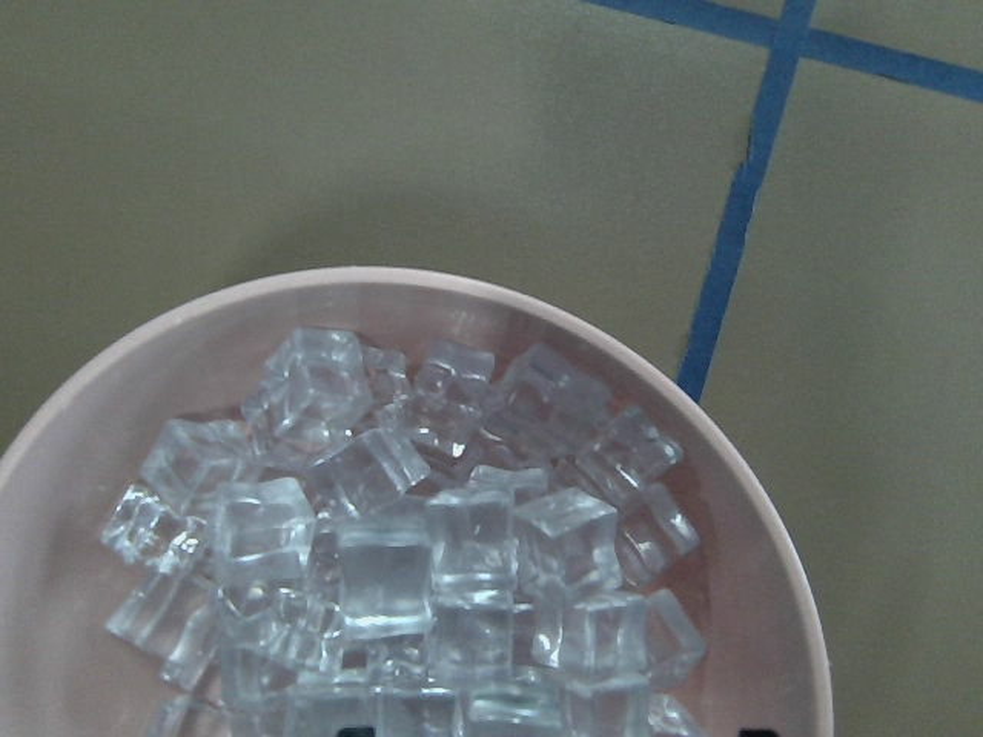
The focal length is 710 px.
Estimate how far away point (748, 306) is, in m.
0.25
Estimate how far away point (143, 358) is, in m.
0.16
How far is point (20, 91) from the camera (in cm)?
25.9
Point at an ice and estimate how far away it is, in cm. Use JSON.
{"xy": [564, 528], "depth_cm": 18.7}
